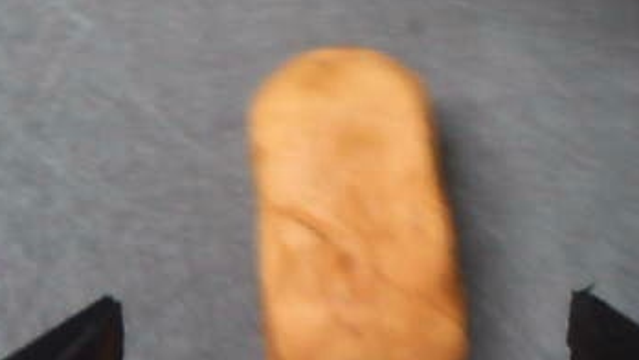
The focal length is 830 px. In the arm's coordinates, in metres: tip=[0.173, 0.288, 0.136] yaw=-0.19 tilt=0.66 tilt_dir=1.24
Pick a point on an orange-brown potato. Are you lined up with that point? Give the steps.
Orange-brown potato: pixel (360, 283)
Going straight down, the gripper lands at: (313, 335)
Error right in the image ~ 0.011 m
Error up in the image ~ 0.011 m
Image right, in the arm's axes = (cos(yaw), sin(yaw)) = (cos(-0.19), sin(-0.19)) = (0.982, -0.189)
Image up, in the arm's axes = (-sin(yaw), cos(yaw)) = (0.189, 0.982)
Move = error right * image right + error up * image up = 0.011 * (0.982, -0.189) + 0.011 * (0.189, 0.982) = (0.013, 0.009) m
Goal = tip + move = (0.173, 0.288) + (0.013, 0.009) = (0.186, 0.297) m
Distance to move = sqrt(0.013**2 + 0.009**2) = 0.016 m
Lined up (within 0.02 m)? 0.016 < 0.02, so yes
